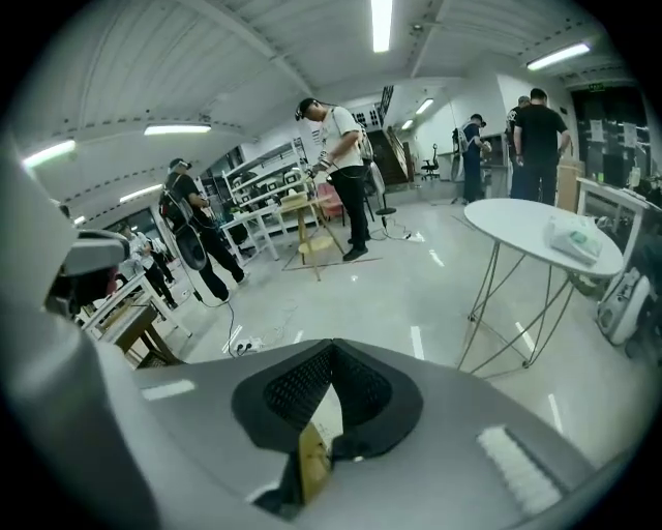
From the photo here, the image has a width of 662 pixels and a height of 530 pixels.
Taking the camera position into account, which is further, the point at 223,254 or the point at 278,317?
the point at 223,254

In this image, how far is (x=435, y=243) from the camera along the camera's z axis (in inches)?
58.01

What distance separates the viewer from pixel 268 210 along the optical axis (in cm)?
218.4

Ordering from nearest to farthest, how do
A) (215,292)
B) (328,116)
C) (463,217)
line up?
(328,116)
(215,292)
(463,217)

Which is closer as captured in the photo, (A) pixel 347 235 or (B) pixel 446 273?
(B) pixel 446 273

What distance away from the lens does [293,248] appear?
2543mm

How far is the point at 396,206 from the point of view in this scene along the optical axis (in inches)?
123.94

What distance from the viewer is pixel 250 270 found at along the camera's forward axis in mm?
2252

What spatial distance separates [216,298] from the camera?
1.804m

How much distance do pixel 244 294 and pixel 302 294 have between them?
835 millimetres

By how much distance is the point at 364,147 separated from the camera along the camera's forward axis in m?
1.358

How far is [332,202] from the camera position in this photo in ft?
9.608

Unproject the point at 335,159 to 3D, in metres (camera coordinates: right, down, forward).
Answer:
(0.025, -0.951, 1.301)

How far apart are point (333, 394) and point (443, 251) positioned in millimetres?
1486

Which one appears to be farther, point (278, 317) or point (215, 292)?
point (215, 292)

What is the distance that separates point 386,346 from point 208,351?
1408 mm

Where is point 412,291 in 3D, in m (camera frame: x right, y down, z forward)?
(0.572, 0.212, 1.045)

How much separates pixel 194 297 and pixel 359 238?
2.728 m

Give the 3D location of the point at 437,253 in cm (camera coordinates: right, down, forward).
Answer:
(100.4, -8.6, 134.1)

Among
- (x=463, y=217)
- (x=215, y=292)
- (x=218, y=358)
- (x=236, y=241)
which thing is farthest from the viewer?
(x=236, y=241)

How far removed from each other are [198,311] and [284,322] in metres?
1.537

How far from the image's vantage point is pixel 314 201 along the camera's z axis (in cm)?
120.5

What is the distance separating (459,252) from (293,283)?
1.687 m
